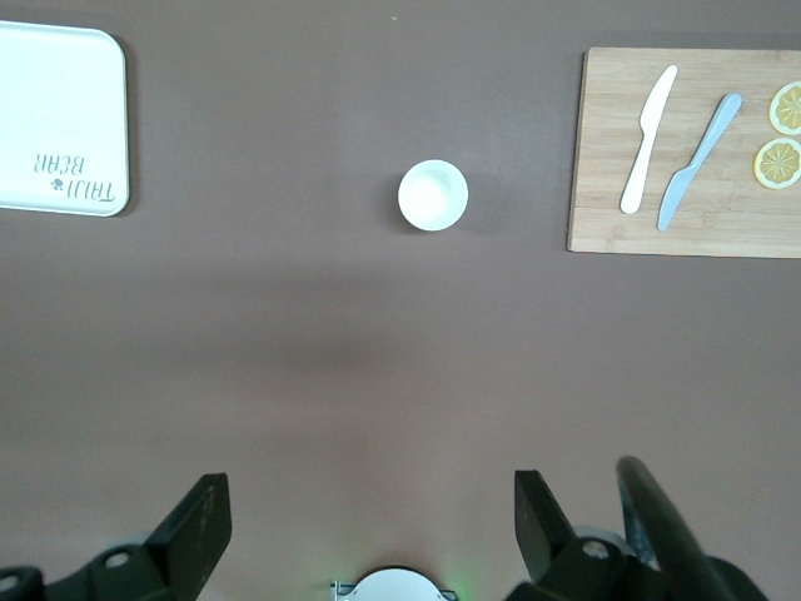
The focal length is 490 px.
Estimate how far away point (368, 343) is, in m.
0.648
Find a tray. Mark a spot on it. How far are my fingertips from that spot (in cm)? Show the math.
Where the fingertips would meet: at (371, 478), depth ≈ 16.4 cm
Tray: at (55, 118), depth ≈ 59.8 cm
Forward = object depth - fingertip depth = 59.8 - 16.4 = 43.4 cm
Right of the fingertips ≈ -42.3 cm
Down from the fingertips ≈ -28.9 cm
Total distance = sqrt(forward^2 + right^2 + down^2) = sqrt(43.4^2 + (-42.3)^2 + (-28.9)^2) = 67.1 cm
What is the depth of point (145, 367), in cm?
66.4
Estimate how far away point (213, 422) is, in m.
0.677
